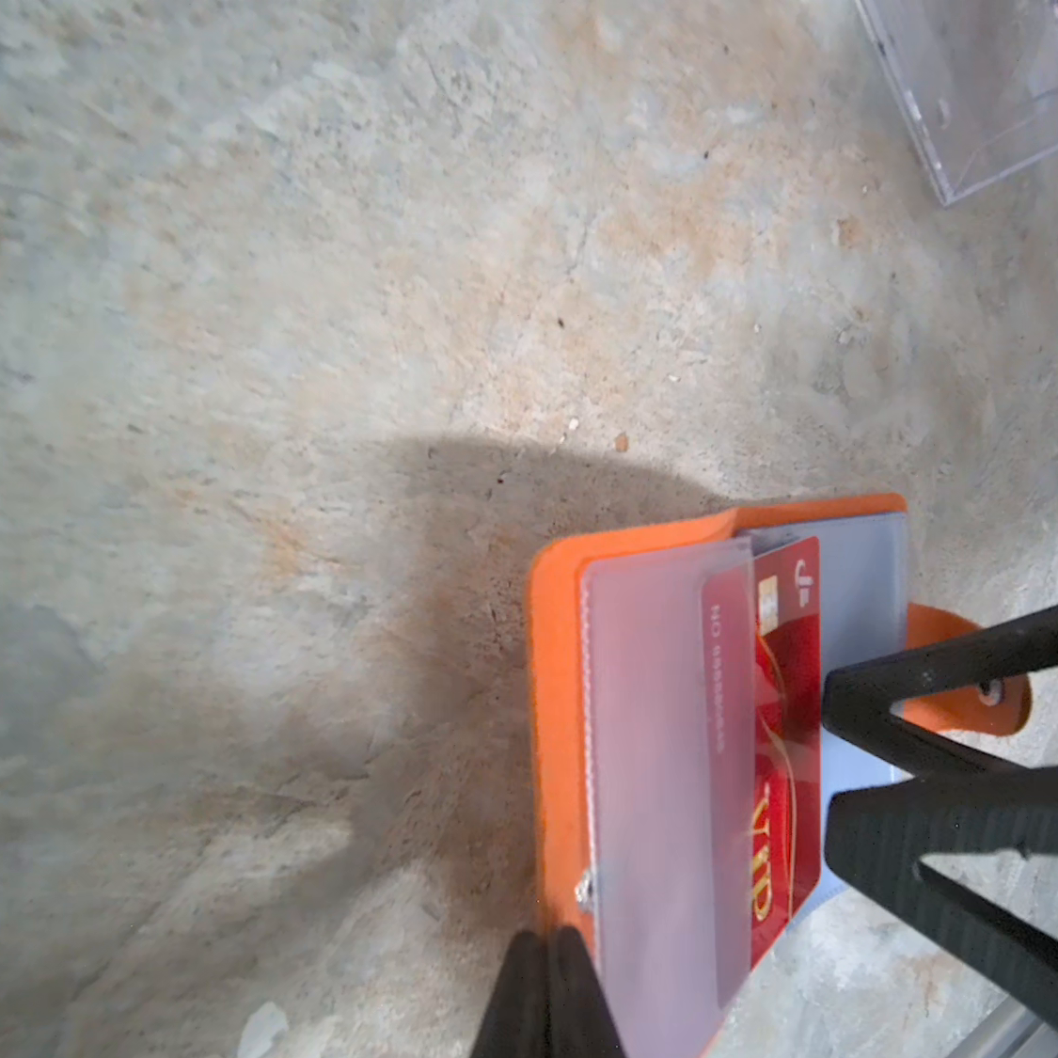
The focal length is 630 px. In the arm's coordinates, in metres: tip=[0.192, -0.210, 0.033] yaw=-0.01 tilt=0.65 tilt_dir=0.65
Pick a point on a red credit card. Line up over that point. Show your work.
Red credit card: pixel (784, 809)
Spot straight below the gripper: (454, 877)
Offset right in the image: about 0.076 m
Offset up in the image: about 0.002 m
Image right, in the arm's axes = (cos(yaw), sin(yaw)) = (cos(-0.01), sin(-0.01)) = (1.000, -0.010)
Image up, in the arm's axes = (-sin(yaw), cos(yaw)) = (0.010, 1.000)
Move = offset right * image right + offset up * image up = 0.076 * (1.000, -0.010) + 0.002 * (0.010, 1.000) = (0.076, 0.001) m
Target = tip + move = (0.192, -0.210) + (0.076, 0.001) = (0.268, -0.209) m
Distance to move = sqrt(0.076^2 + 0.001^2) = 0.076 m
Lined up before the move (within 0.02 m)? 0.076 >= 0.02, so no
